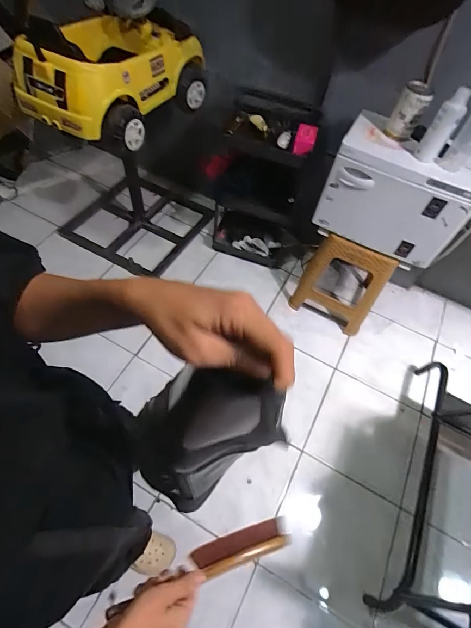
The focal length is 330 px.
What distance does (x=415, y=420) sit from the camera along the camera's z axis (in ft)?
4.496

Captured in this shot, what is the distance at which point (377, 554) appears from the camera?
110.3 centimetres

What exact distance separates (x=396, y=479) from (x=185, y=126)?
1.715 meters

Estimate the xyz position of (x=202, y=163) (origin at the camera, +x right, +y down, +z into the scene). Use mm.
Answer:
(-172, -773, 1676)

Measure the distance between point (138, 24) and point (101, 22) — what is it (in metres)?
0.170

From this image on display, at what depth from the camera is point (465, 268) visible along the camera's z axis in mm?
1623

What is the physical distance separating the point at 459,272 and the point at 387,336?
515mm

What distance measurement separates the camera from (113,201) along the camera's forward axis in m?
1.823

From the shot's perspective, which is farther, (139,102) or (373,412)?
(373,412)

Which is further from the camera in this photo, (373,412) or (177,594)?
(373,412)

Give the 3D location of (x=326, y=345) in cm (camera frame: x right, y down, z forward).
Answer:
(42.4, 14.7, 152.7)

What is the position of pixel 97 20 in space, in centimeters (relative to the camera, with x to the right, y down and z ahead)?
(-50.8, -107.8, 120.0)

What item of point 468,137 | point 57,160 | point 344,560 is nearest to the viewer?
point 468,137

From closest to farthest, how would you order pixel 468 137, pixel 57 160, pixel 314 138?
pixel 468 137, pixel 314 138, pixel 57 160

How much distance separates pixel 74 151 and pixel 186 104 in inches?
37.48

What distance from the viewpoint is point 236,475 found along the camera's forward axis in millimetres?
1213

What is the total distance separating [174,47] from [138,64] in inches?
7.01

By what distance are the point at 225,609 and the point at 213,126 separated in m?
1.657

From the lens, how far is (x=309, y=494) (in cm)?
119.2

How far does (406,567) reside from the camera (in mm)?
1145

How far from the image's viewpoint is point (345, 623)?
102.2 cm

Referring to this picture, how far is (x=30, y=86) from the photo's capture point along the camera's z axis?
1.012 meters
